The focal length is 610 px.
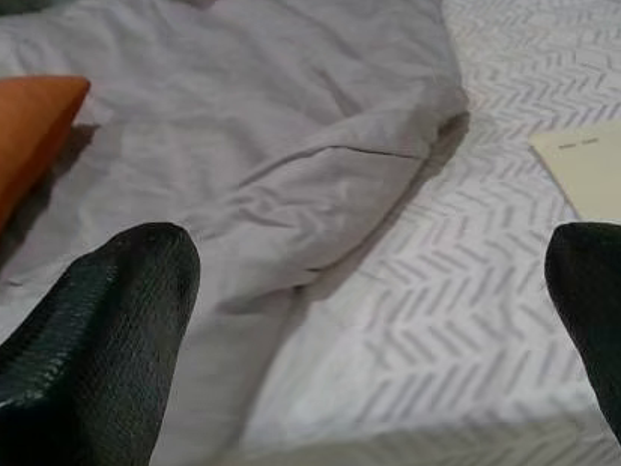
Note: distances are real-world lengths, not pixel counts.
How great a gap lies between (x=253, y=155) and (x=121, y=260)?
1.821 ft

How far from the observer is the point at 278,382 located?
431 millimetres

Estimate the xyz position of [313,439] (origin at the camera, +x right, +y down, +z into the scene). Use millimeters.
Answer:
(2, 137, 410)

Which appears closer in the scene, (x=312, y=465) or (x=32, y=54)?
(x=312, y=465)

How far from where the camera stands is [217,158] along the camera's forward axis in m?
0.64

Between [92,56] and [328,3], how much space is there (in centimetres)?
38.0

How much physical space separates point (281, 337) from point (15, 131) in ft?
1.22

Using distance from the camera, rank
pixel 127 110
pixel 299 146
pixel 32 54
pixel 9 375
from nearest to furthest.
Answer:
pixel 9 375
pixel 299 146
pixel 127 110
pixel 32 54

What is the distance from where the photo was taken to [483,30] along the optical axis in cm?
80.3

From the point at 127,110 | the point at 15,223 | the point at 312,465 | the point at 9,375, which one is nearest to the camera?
the point at 9,375

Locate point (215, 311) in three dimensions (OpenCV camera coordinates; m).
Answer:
(-0.062, 0.052, 0.406)

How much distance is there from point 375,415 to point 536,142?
32.3 centimetres

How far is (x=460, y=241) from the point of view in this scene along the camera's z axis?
0.49 meters

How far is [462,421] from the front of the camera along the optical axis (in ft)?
1.30

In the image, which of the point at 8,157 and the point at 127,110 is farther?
the point at 127,110

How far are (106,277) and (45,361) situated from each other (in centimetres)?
1.6

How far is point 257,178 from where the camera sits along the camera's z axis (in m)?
0.52

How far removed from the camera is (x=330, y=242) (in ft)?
1.53

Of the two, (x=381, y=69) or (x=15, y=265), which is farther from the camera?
(x=381, y=69)

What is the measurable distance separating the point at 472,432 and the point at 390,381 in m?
0.06

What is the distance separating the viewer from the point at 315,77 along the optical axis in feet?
2.42

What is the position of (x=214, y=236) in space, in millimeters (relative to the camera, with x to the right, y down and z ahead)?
(-74, 3, 473)

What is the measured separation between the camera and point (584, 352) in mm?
94
